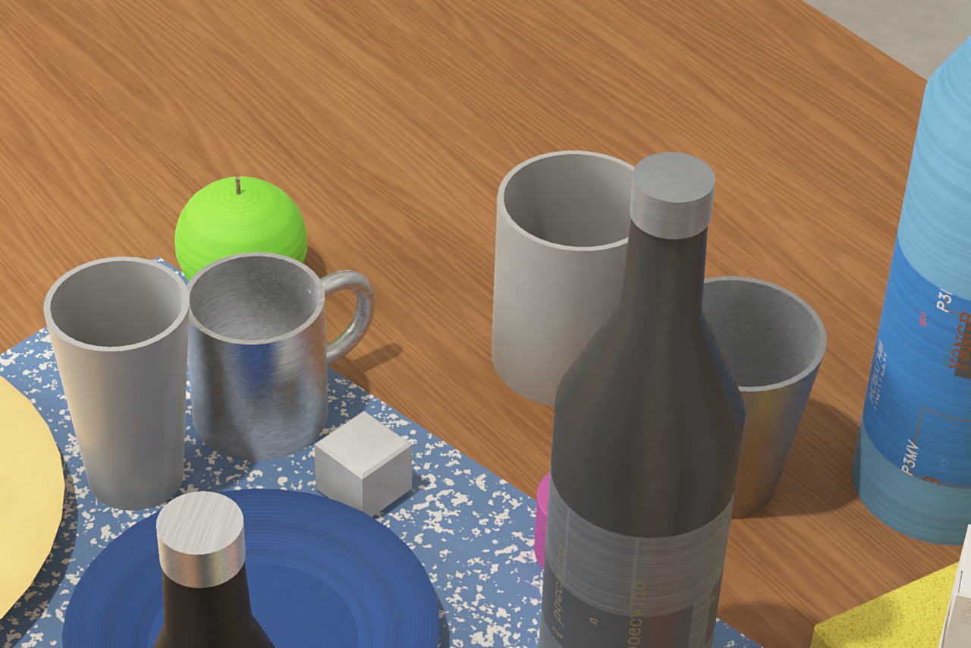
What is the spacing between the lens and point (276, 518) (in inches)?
41.99

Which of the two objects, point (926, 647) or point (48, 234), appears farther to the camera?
point (48, 234)

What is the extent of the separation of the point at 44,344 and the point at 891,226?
48.2 centimetres

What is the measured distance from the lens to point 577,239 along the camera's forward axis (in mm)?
1175

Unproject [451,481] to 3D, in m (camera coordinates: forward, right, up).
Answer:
(1.107, -0.017, -0.079)

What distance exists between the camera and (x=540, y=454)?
1.12 metres

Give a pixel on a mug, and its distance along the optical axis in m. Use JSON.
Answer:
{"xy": [272, 375], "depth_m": 1.077}

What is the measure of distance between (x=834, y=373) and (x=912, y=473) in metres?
0.12

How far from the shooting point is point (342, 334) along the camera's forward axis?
1148 millimetres

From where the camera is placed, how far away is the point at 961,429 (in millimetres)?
1033

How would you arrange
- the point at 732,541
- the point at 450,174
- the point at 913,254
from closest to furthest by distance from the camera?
the point at 913,254, the point at 732,541, the point at 450,174

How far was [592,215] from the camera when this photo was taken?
1163mm

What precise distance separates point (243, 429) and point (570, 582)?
0.25 meters

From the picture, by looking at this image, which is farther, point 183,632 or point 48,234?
point 48,234

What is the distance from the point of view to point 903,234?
100.4 cm

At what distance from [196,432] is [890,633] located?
0.36 meters

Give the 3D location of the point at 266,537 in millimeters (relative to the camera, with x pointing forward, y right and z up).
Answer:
(1062, -105, -102)

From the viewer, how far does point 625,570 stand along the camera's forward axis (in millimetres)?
890

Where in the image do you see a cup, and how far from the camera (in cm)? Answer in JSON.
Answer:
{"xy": [124, 382], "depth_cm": 101.8}
